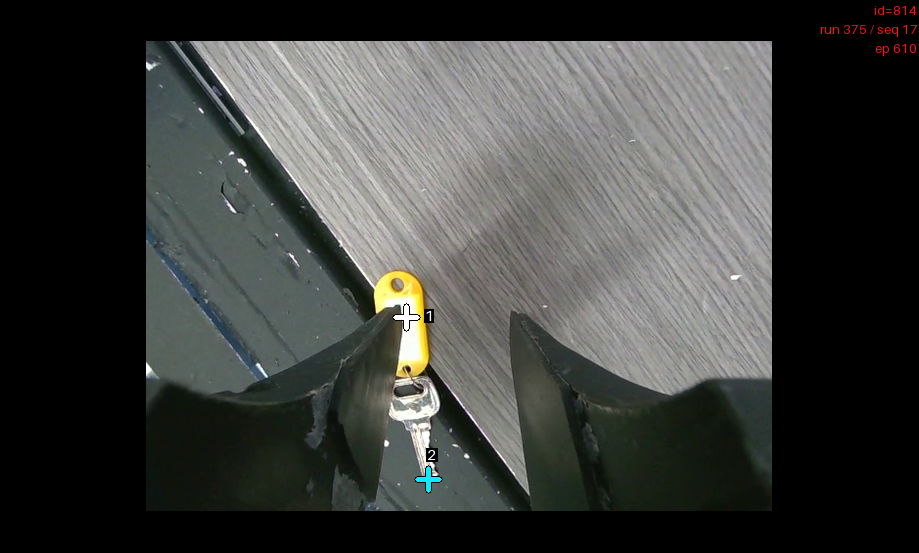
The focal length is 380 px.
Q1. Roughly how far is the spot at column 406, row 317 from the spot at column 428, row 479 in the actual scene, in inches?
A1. 3.2 inches

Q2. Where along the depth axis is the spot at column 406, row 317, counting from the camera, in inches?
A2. 6.6 inches

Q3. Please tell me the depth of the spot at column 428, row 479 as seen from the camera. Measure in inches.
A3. 7.2 inches

